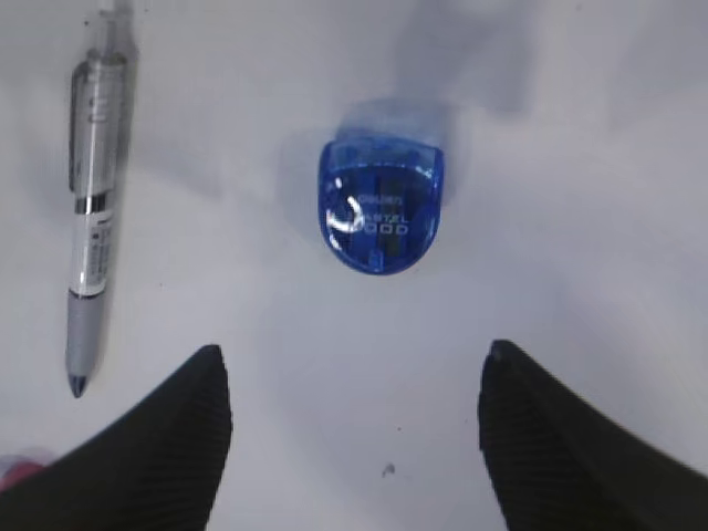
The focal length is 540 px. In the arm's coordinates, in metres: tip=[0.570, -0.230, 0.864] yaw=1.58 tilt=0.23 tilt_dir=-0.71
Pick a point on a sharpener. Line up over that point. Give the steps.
Sharpener: at (382, 219)
Where the gripper would land: (371, 242)
Offset right in the image: about 0.003 m
Offset up in the image: about 0.007 m
Image right, in the arm's axes = (cos(yaw), sin(yaw)) = (cos(1.58), sin(1.58)) = (-0.009, 1.000)
Image up, in the arm's axes = (-sin(yaw), cos(yaw)) = (-1.000, -0.009)
Move = offset right * image right + offset up * image up = 0.003 * (-0.009, 1.000) + 0.007 * (-1.000, -0.009) = (-0.007, 0.003) m
Goal = tip + move = (0.570, -0.230) + (-0.007, 0.003) = (0.563, -0.227) m
Distance to move = sqrt((-0.007)^2 + 0.003^2) = 0.008 m
Already lined up (within 0.02 m)? 0.008 < 0.02, so yes
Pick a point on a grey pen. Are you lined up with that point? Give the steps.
Grey pen: at (94, 210)
Where the gripper would land: (371, 242)
Offset right in the image: about -0.091 m
Offset up in the image: about -0.003 m
Image right, in the arm's axes = (cos(yaw), sin(yaw)) = (cos(1.58), sin(1.58)) = (-0.009, 1.000)
Image up, in the arm's axes = (-sin(yaw), cos(yaw)) = (-1.000, -0.009)
Move = offset right * image right + offset up * image up = -0.091 * (-0.009, 1.000) + (-0.003) * (-1.000, -0.009) = (0.004, -0.091) m
Goal = tip + move = (0.570, -0.230) + (0.004, -0.091) = (0.574, -0.321) m
Distance to move = sqrt(0.004^2 + (-0.091)^2) = 0.091 m
Lined up (within 0.02 m)? 0.091 >= 0.02, so no
